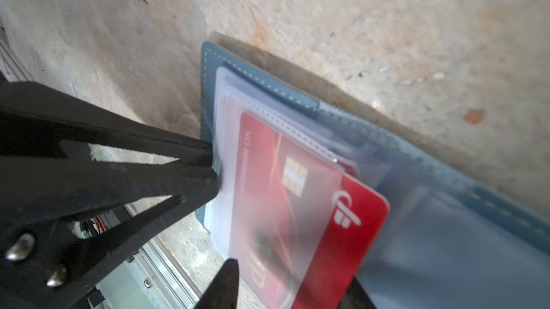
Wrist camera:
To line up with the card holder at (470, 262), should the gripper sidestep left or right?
right
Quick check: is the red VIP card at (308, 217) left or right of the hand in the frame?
right
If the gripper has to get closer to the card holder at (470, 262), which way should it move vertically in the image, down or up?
up
